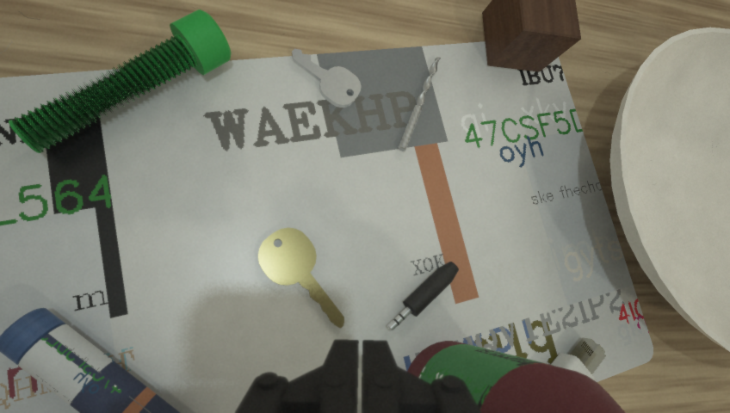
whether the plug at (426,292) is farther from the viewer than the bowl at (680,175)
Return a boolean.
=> false
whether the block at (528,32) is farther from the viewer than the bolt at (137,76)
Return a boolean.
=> true
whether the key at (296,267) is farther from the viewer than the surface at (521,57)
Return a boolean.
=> false
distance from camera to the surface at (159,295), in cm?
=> That's 17.4 centimetres.
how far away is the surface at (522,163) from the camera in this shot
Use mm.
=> 235 millimetres.
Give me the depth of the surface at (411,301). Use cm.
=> I'd say 19.3 centimetres.
